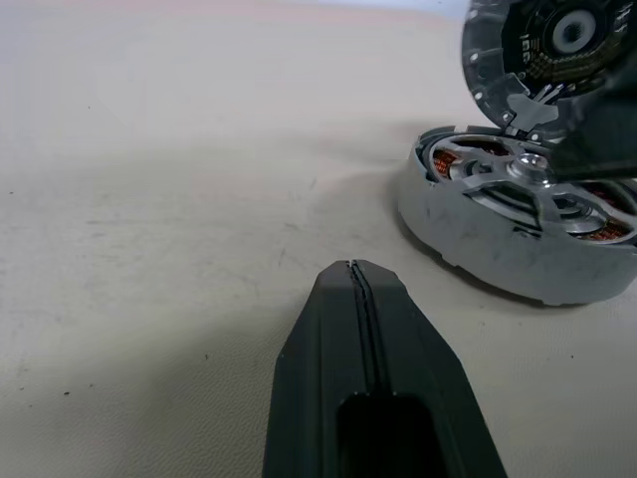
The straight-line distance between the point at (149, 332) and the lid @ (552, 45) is 17.0 cm.
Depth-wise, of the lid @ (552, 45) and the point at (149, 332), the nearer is the point at (149, 332).
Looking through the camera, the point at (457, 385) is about 6.1 cm away.
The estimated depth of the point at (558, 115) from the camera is 15.5 cm.
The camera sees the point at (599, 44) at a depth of 13.8 cm.
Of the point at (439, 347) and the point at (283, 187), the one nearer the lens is the point at (439, 347).
